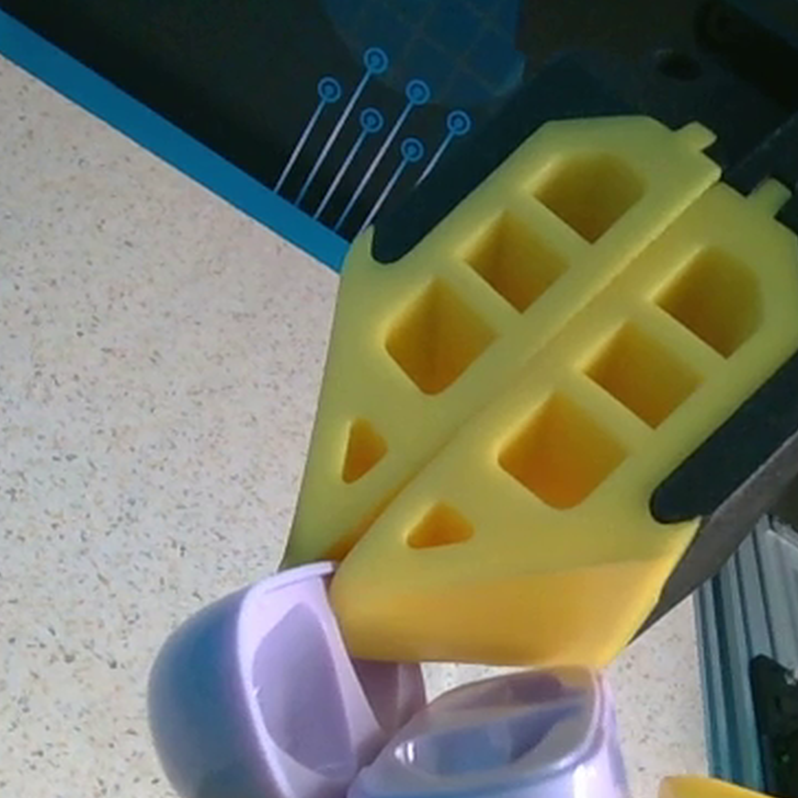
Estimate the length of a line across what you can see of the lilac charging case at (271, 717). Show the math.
Physical span ≈ 2.0 cm
Endpoints: (181, 795), (347, 653)
Apparent span = √((347 − 181)² + (795 − 653)²) = 218 px
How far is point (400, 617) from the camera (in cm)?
8.7
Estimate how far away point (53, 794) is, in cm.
32.1
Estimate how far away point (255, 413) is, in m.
0.51
